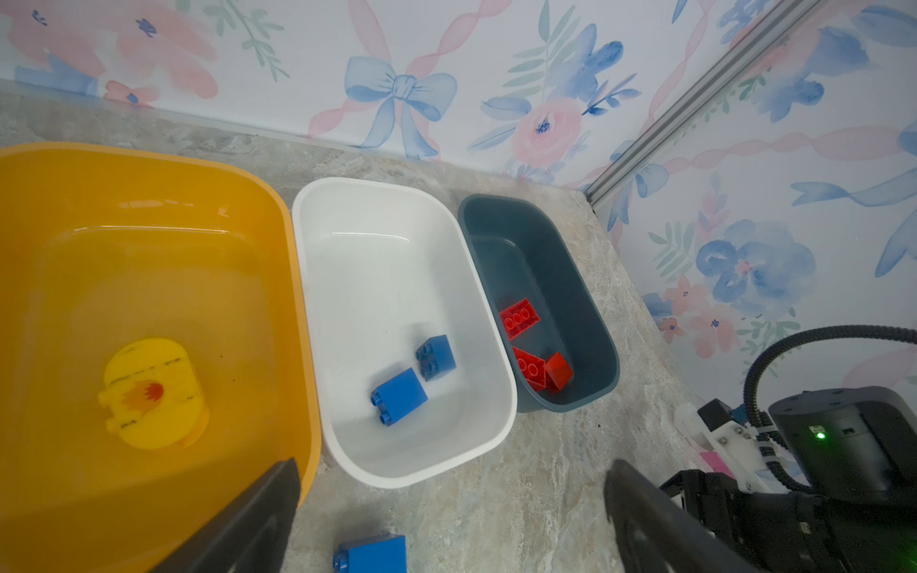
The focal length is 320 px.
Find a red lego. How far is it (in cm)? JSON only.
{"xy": [517, 319], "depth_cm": 38.9}
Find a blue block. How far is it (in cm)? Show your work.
Pixel: (399, 395)
Edge pixels: (379, 409), (420, 384)
Size in pixels = √((420 - 379)² + (409 - 384)²) = 48 px
Physical size ≈ 4.1 cm
Distance = focal length × physical size / size in pixels = 320 × 4.1 / 48 = 27.3 cm
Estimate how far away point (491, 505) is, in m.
0.29
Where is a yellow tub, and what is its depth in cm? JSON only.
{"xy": [148, 243], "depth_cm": 25.0}
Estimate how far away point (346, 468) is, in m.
0.19
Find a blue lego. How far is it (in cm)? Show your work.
Pixel: (377, 554)
Edge pixels: (336, 553), (406, 553)
Size in pixels = 406 - 336 = 70 px
Physical size ≈ 4.5 cm
Distance = focal length × physical size / size in pixels = 320 × 4.5 / 70 = 20.6 cm
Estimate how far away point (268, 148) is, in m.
0.35
